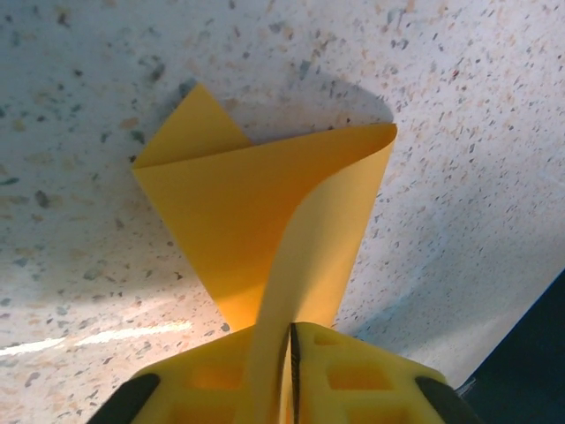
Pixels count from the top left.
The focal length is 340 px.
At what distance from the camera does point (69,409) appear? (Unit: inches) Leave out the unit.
3.9
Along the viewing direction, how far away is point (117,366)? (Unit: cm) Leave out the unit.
10.0
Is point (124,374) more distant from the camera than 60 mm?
yep
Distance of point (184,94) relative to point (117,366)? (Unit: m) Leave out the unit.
0.081
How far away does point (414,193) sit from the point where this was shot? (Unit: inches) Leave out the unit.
5.5
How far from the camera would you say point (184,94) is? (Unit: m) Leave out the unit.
0.069
